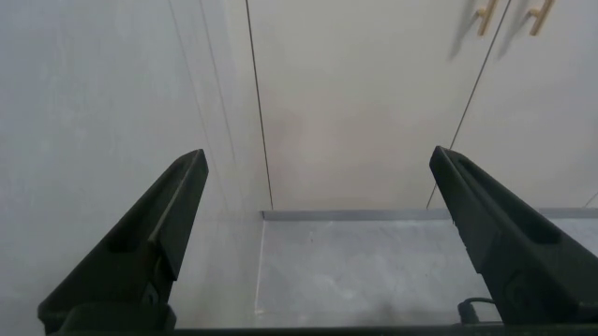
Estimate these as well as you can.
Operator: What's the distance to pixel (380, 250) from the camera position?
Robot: around 82.0 cm
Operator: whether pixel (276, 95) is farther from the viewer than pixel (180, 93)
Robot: yes
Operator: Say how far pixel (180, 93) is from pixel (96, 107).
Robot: around 11.7 cm
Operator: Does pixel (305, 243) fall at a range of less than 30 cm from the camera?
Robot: no
